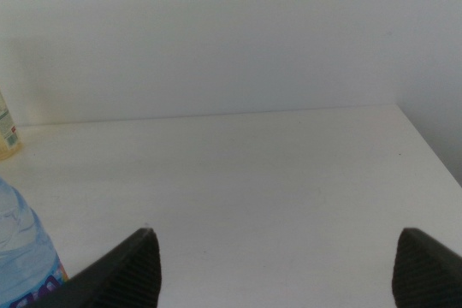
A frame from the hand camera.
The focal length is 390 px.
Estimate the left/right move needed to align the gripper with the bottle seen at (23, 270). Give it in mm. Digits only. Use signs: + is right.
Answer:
-149
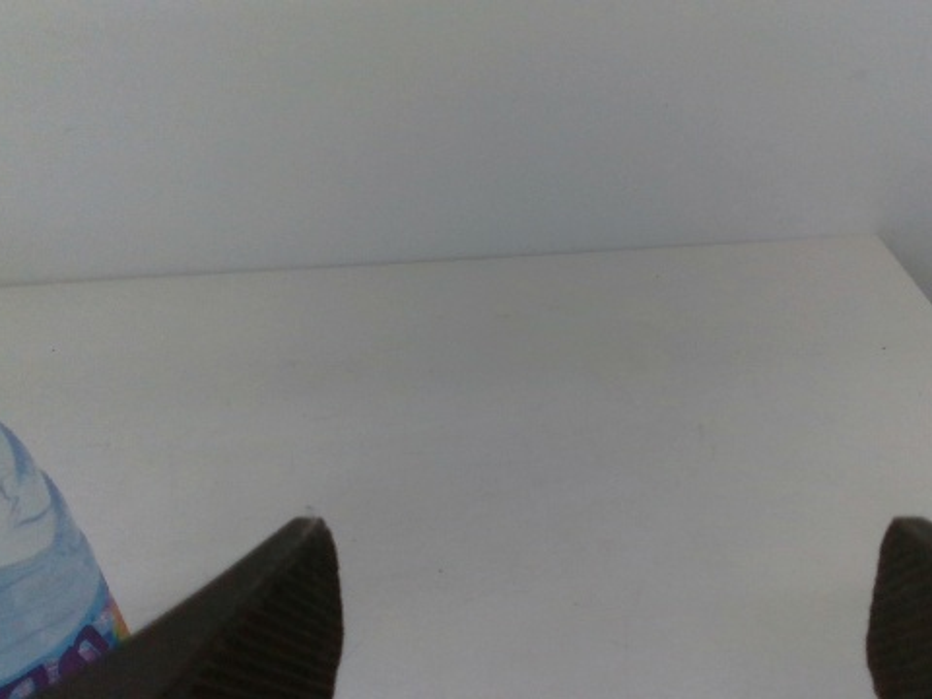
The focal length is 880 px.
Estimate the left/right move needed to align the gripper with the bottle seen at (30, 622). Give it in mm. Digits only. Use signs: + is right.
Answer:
-148
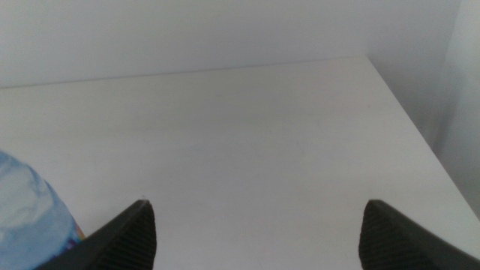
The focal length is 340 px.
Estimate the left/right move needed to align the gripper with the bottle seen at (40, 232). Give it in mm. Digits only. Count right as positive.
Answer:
-147
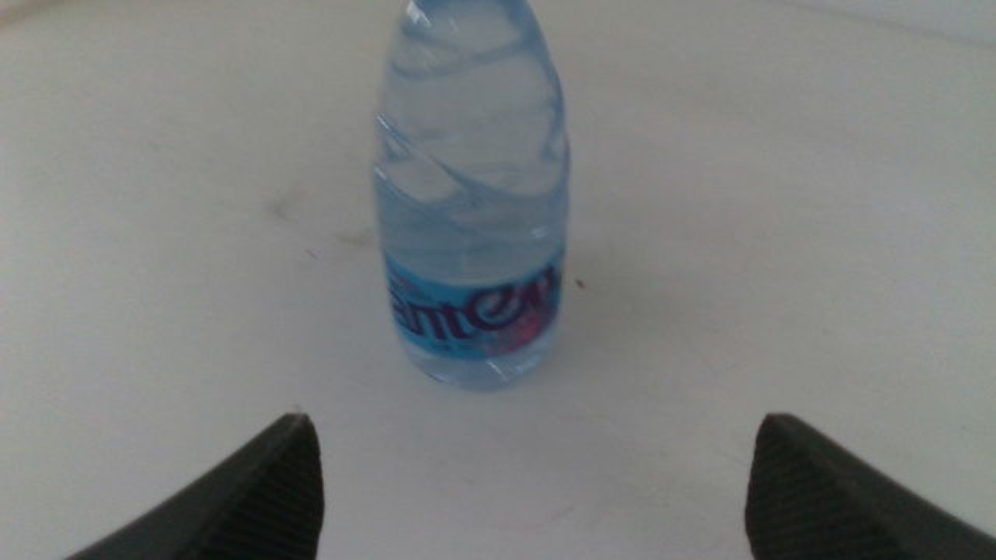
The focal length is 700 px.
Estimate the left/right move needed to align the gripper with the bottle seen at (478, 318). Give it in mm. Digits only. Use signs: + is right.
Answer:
-12
